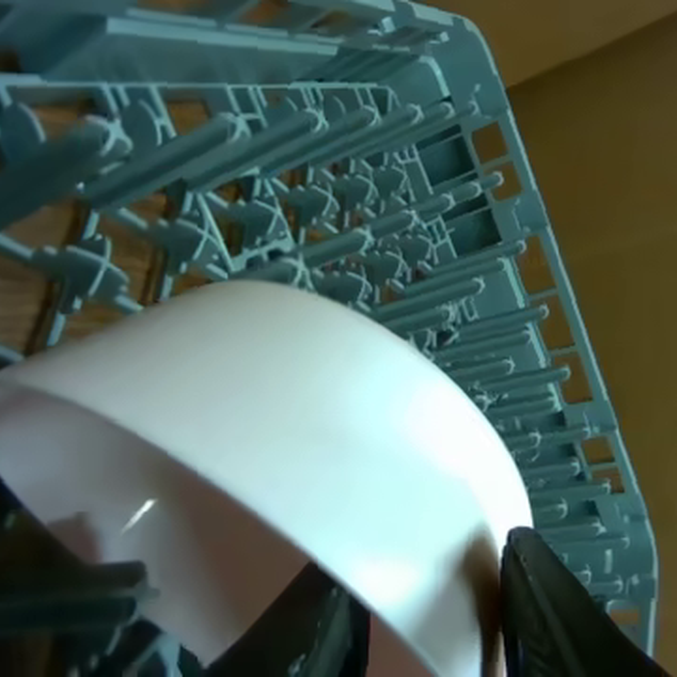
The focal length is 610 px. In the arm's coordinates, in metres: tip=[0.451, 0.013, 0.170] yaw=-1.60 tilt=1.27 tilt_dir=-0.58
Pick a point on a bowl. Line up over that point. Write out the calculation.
Bowl: pixel (267, 414)
Spot straight below the gripper: (431, 559)
Gap right in the picture: about -0.034 m
Gap up in the picture: about 0.013 m
Picture right, in the arm's axes = (cos(yaw), sin(yaw)) = (cos(-1.60), sin(-1.60)) = (-0.029, -1.000)
Picture up, in the arm's axes = (-sin(yaw), cos(yaw)) = (1.000, -0.029)
Move = gap right * picture right + gap up * picture up = -0.034 * (-0.029, -1.000) + 0.013 * (1.000, -0.029) = (0.014, 0.034) m
Goal = tip + move = (0.451, 0.013) + (0.014, 0.034) = (0.465, 0.047) m
Distance to move = sqrt(0.014^2 + 0.034^2) = 0.037 m
Lined up before moving (within 0.02 m)? 0.037 >= 0.02, so no
